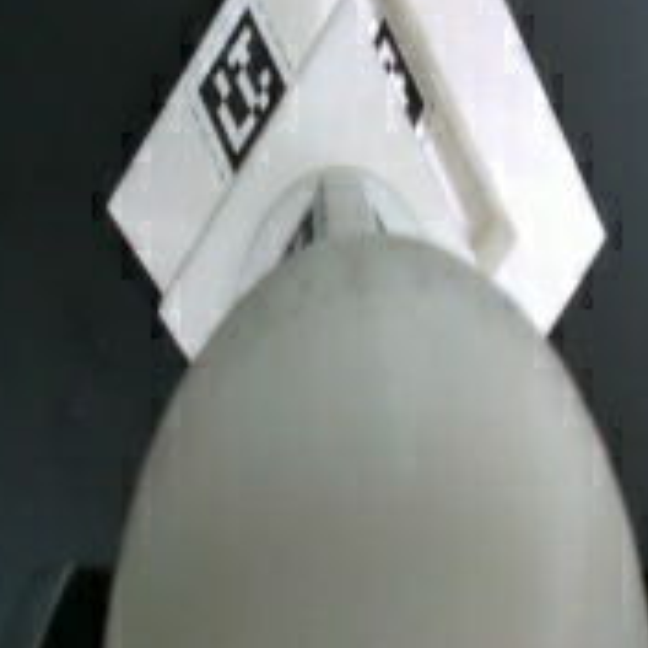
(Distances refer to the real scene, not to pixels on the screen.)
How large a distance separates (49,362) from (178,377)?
0.134 feet

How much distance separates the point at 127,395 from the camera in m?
0.196

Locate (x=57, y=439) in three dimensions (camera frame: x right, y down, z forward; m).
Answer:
(-0.089, 0.022, 0.196)

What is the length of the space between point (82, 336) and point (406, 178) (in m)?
0.109

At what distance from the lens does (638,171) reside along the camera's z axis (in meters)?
0.200

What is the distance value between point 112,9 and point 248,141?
0.166ft

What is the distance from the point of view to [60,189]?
184 mm

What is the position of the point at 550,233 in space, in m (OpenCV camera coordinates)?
(0.066, -0.015, 0.169)

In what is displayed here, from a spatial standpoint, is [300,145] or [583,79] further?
[583,79]

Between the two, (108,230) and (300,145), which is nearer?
(300,145)

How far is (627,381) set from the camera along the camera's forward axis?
21.2 centimetres

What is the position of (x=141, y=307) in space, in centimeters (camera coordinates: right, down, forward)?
(-6.0, -0.3, 19.2)

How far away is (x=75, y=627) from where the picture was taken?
0.089 metres

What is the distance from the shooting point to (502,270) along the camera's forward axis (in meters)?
0.170

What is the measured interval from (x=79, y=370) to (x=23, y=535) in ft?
0.127

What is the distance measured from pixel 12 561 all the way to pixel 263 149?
4.81 inches

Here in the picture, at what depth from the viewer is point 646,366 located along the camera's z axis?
0.212 meters

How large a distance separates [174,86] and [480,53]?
0.093m

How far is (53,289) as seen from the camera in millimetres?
189

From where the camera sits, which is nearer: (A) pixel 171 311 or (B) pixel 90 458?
(A) pixel 171 311

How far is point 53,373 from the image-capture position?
0.633ft
